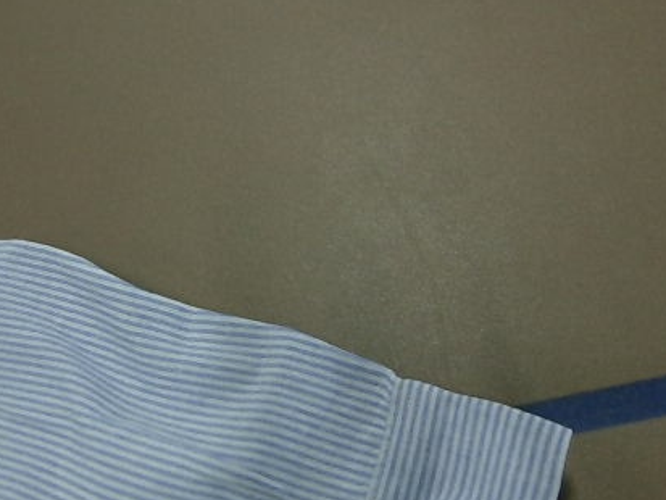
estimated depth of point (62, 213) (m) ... 0.249
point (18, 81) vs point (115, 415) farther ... point (18, 81)
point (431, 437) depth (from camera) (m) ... 0.183
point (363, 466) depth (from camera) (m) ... 0.182
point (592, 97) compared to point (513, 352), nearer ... point (513, 352)
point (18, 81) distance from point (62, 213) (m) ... 0.072
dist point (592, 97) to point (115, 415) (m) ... 0.171
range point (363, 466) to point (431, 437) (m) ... 0.018
